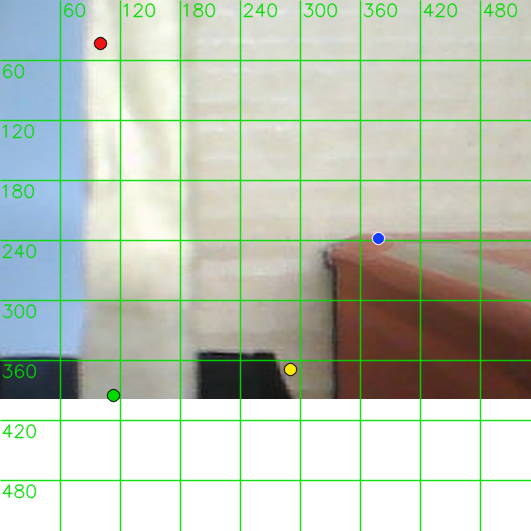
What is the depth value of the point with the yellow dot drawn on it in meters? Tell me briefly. Roughly 0.255 m from the viewpoint.
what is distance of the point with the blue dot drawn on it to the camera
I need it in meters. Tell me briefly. Looks like 0.247 m.
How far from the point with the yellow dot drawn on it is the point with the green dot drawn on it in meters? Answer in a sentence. They're about 0.176 m apart.
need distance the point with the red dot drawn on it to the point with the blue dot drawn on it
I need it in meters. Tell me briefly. About 0.170 m apart.
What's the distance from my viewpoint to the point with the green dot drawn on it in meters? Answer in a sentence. It's about 0.082 m away.
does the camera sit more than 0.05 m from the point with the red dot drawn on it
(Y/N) Y
